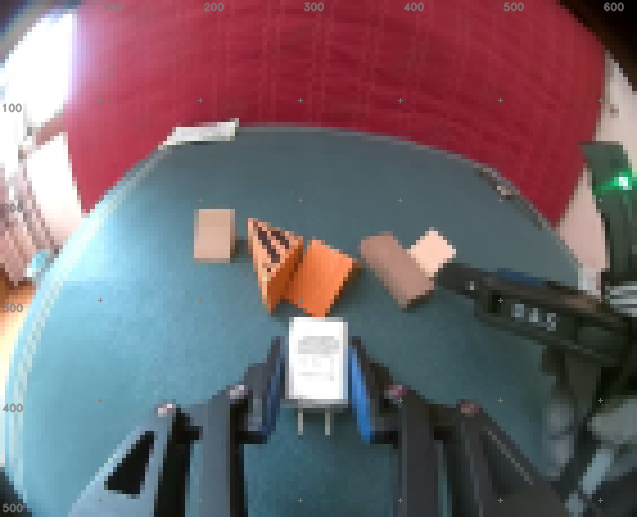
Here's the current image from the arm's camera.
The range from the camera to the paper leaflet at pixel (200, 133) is 359 mm.
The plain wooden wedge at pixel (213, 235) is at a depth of 164 mm.
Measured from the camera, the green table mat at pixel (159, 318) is 132 mm away.
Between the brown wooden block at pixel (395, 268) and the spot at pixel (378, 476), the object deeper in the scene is the brown wooden block at pixel (395, 268).
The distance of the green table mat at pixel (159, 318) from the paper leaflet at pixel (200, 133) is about 389 mm.
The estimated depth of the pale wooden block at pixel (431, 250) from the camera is 174 mm.
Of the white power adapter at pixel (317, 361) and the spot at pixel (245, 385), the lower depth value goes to the spot at pixel (245, 385).
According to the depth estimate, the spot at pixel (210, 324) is 135 mm from the camera.
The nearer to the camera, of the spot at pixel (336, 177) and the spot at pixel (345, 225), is the spot at pixel (345, 225).
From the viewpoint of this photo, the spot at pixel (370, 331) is 143 mm away.
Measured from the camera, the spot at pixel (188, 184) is 243 mm away.
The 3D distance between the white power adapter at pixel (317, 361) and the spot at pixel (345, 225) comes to 138 mm.
